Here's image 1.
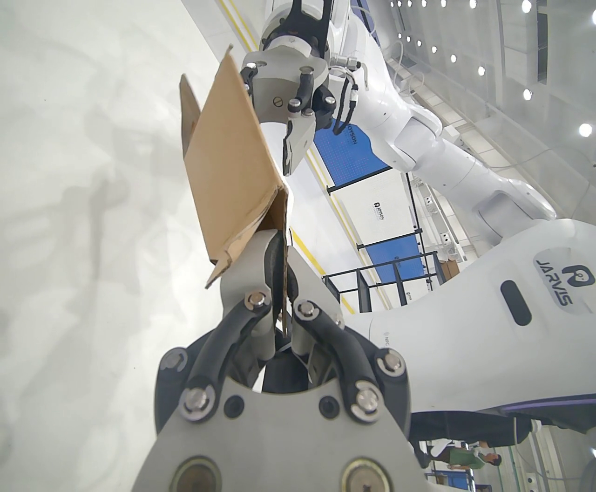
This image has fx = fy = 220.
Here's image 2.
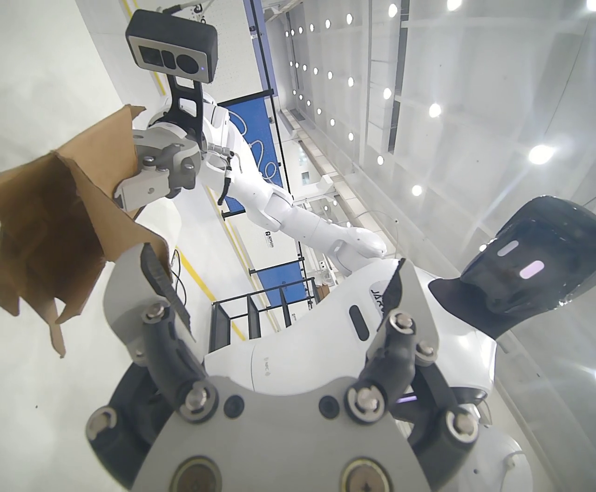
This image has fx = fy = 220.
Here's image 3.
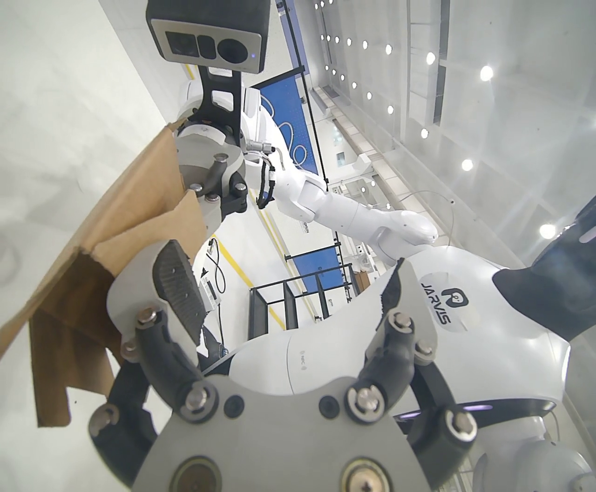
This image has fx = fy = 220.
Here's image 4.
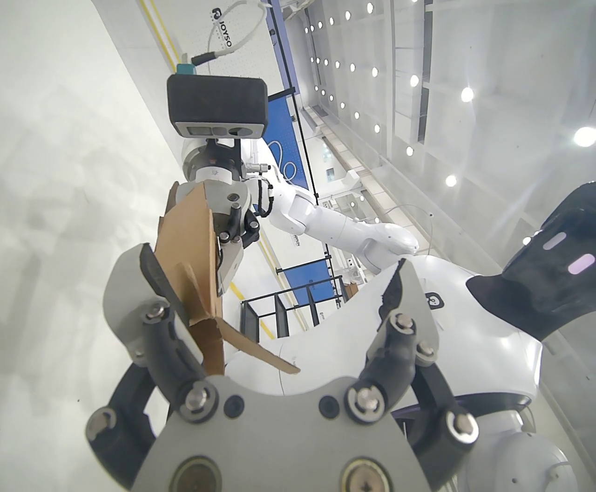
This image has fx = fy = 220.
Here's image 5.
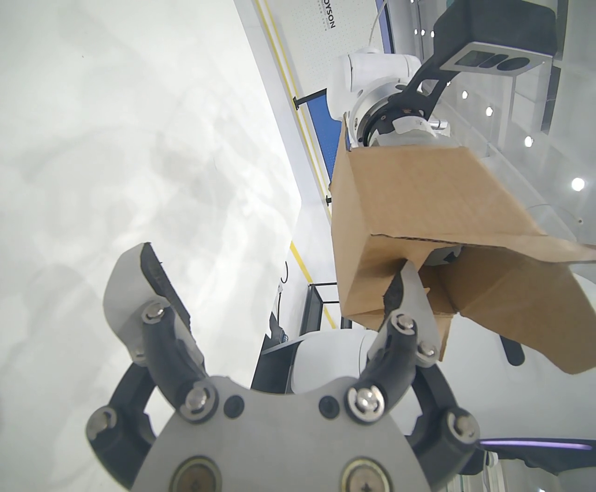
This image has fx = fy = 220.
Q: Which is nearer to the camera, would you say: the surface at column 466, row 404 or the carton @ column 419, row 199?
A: carton @ column 419, row 199
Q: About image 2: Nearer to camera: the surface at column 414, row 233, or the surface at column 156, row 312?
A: surface at column 156, row 312
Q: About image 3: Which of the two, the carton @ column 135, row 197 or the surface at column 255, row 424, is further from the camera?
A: carton @ column 135, row 197
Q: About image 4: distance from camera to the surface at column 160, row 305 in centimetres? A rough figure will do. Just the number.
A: 8
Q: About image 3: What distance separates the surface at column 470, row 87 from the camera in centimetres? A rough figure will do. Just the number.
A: 317
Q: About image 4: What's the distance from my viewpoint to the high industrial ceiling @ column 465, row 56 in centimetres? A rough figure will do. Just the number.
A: 291
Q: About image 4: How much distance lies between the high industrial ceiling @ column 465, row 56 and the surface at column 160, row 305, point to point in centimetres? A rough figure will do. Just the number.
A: 478
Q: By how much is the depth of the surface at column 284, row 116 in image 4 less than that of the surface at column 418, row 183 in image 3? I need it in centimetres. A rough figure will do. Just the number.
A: 217
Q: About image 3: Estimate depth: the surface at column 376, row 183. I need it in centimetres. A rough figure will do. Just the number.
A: 558
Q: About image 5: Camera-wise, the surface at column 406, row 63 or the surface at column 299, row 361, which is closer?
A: surface at column 406, row 63
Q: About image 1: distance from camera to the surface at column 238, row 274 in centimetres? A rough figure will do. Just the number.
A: 10
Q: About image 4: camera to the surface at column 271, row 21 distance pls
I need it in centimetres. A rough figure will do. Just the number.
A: 213
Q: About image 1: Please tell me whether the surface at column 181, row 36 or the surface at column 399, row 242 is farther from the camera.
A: surface at column 399, row 242
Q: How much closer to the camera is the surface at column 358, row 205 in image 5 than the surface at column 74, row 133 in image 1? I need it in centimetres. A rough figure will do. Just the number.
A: 11
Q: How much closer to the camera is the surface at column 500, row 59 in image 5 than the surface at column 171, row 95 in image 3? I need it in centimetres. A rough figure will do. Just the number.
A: 173
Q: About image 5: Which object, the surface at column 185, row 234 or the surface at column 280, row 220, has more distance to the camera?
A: surface at column 280, row 220
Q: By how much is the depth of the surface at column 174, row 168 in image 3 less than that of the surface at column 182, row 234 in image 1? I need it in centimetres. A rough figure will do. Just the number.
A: 20
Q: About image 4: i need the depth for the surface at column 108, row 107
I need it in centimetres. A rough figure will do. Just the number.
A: 39
